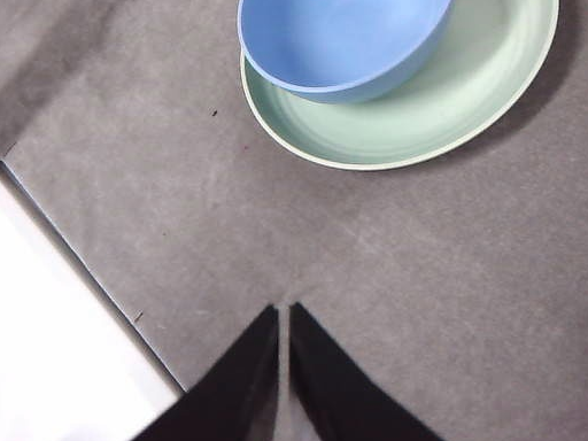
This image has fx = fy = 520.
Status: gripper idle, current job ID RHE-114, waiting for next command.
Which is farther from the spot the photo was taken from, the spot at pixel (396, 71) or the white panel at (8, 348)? the white panel at (8, 348)
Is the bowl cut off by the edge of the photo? Yes, the bowl is cut off by the top edge of the photo.
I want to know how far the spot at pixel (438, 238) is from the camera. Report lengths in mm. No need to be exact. about 302 mm
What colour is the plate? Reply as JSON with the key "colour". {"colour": "light green"}
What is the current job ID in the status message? RHE-114
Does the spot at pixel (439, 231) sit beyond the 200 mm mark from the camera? yes
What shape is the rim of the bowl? The rim of the bowl is round.
